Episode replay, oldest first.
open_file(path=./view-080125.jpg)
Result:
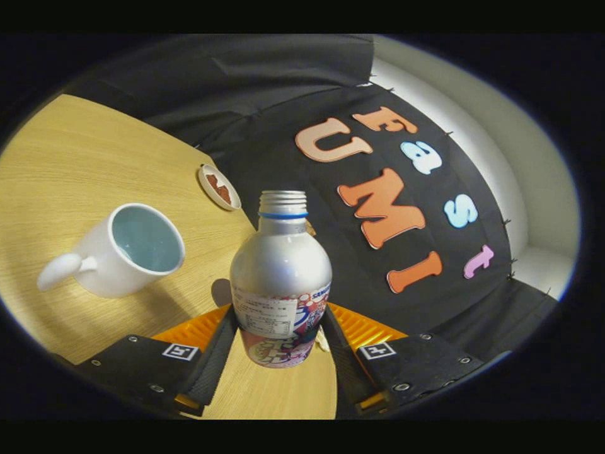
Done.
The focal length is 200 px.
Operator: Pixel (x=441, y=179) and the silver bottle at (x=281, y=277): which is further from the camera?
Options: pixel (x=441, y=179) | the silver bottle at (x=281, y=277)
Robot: pixel (x=441, y=179)
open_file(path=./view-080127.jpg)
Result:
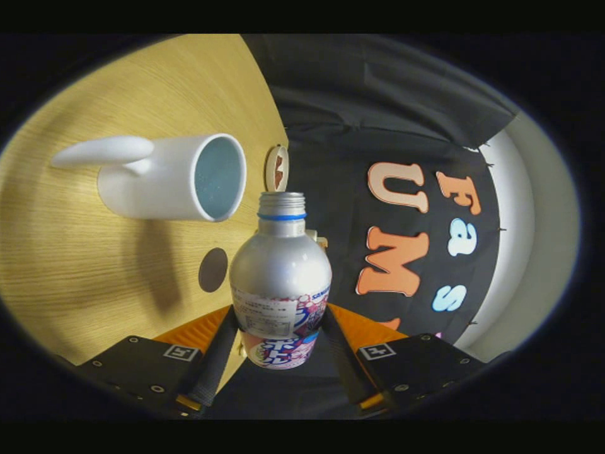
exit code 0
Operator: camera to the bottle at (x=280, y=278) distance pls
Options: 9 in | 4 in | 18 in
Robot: 4 in
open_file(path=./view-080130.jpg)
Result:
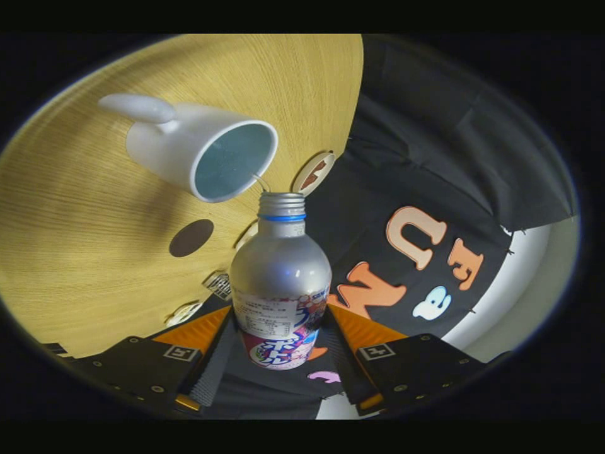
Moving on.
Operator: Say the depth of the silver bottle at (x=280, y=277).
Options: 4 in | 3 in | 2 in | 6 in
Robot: 4 in
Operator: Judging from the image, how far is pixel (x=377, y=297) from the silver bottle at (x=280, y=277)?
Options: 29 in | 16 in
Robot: 29 in
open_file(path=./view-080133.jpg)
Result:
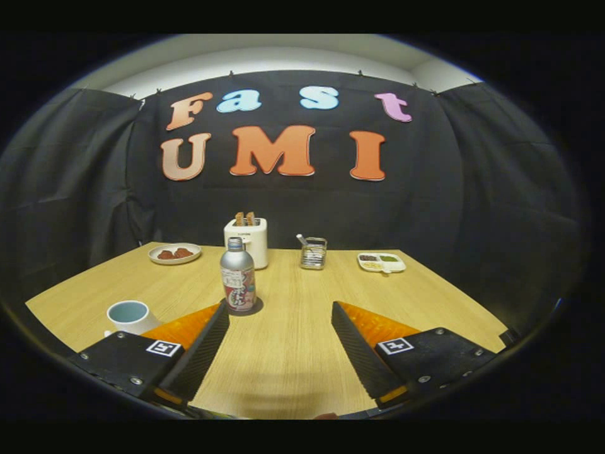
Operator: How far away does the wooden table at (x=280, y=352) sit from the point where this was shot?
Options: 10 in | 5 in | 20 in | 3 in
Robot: 10 in
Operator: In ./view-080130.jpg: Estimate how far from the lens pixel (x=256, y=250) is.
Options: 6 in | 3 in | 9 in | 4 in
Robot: 4 in
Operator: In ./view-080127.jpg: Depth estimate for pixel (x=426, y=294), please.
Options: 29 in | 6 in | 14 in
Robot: 29 in
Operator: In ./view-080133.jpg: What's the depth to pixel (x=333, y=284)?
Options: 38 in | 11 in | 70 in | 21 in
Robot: 21 in
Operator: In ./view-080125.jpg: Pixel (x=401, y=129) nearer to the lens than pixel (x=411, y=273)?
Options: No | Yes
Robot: No
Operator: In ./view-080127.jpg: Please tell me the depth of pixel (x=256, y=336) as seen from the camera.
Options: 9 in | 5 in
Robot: 5 in
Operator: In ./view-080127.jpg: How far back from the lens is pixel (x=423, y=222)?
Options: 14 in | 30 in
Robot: 30 in
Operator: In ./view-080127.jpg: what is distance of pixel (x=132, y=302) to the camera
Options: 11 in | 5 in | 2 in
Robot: 5 in
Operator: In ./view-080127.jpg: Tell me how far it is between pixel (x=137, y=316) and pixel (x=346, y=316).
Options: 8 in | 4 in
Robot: 8 in
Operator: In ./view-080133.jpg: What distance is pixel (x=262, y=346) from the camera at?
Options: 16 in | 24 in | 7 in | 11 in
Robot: 11 in
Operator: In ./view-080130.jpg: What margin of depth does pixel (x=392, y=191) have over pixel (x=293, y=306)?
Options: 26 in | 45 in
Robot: 26 in
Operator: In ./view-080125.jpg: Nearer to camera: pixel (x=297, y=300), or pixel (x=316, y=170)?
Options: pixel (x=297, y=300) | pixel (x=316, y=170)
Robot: pixel (x=297, y=300)
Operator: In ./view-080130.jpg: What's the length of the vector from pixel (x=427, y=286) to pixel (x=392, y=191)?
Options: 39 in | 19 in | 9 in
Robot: 19 in
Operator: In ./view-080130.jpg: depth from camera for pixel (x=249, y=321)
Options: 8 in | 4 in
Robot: 4 in
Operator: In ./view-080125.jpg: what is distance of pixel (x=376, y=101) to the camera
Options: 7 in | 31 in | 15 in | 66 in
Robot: 31 in
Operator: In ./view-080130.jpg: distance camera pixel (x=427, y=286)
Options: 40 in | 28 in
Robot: 28 in
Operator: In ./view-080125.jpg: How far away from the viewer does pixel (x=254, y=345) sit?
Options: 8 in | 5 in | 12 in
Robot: 5 in
